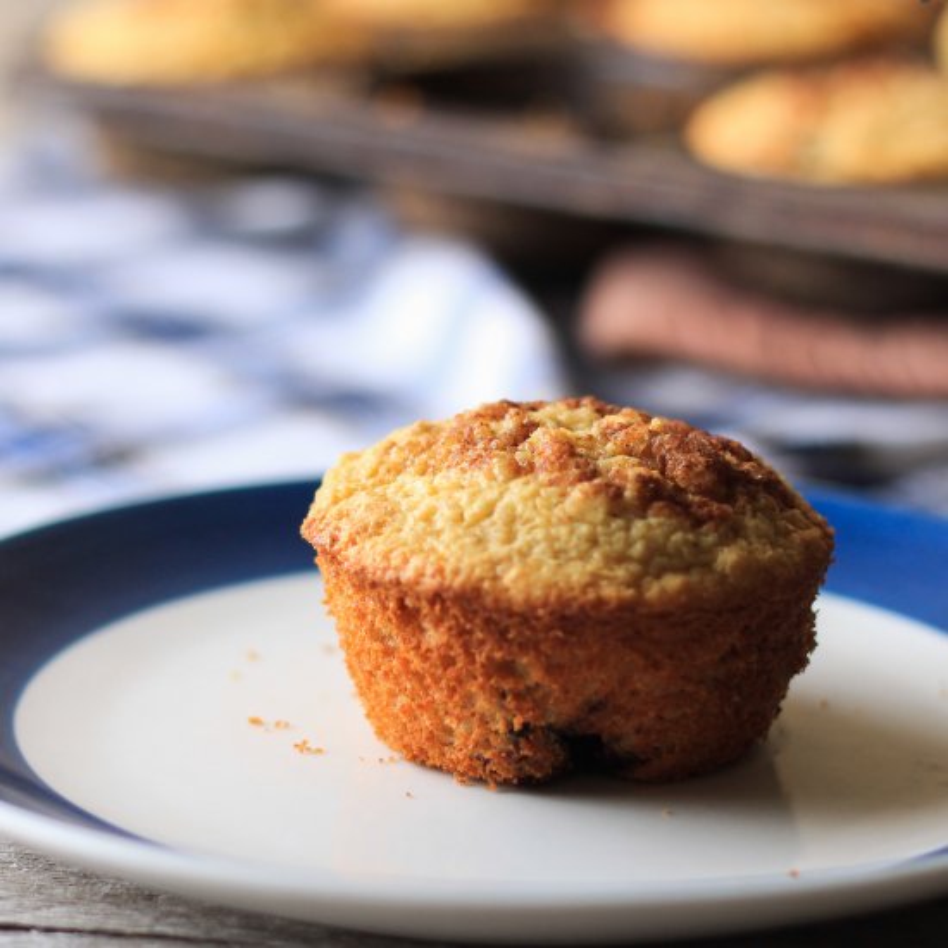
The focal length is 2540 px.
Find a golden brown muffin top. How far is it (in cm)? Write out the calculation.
Position in the image: (567, 507)
Endpoints: (314, 502), (826, 528)
Size in pixels = sqrt((826 - 314)^2 + (528 - 502)^2) = 513 px
Physical size ≈ 7.0 cm
Depth = focal length * physical size / size in pixels = 2540 * 7.0 / 513 = 34.7 cm
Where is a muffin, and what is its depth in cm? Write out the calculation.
Position in the image: (566, 590)
Endpoints: (323, 569), (809, 611)
Size in pixels = sqrt((809 - 323)^2 + (611 - 569)^2) = 488 px
Physical size ≈ 6.7 cm
Depth = focal length * physical size / size in pixels = 2540 * 6.7 / 488 = 34.9 cm
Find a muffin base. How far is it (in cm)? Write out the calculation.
Position in the image: (564, 678)
Endpoints: (350, 671), (785, 688)
Size in pixels = sqrt((785 - 350)^2 + (688 - 671)^2) = 435 px
Physical size ≈ 5.9 cm
Depth = focal length * physical size / size in pixels = 2540 * 5.9 / 435 = 34.5 cm
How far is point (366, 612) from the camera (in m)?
0.358
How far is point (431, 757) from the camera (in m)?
0.353
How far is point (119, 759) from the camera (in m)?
0.355
